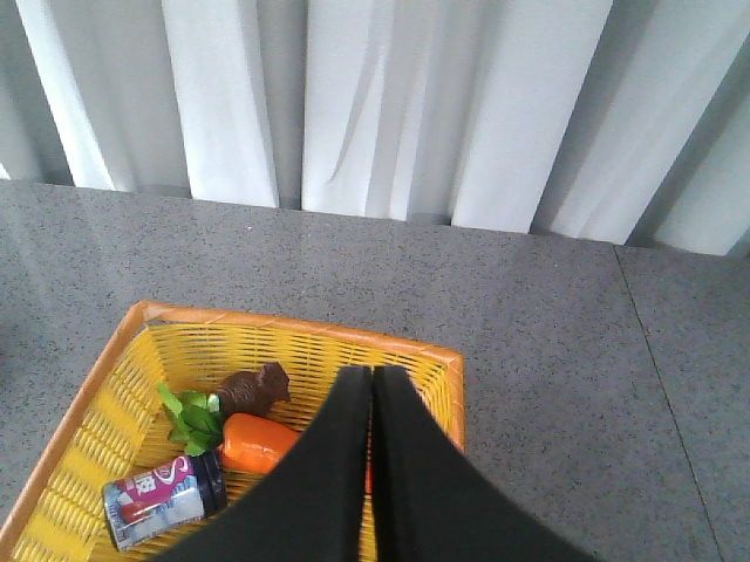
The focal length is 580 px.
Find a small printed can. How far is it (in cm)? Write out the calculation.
Location: (147, 504)
Opposite edges: (154, 469), (175, 526)
Size in pixels = sqrt((175 - 154)^2 + (526 - 469)^2) = 61 px
Actual size ≈ 4.2 cm
Depth = focal length * actual size / size in pixels = 580 * 4.2 / 61 = 39.9 cm
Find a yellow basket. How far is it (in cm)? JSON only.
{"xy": [110, 436], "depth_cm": 44.2}
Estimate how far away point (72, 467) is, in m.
0.409
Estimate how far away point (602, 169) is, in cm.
63.6
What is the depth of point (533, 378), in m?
0.569
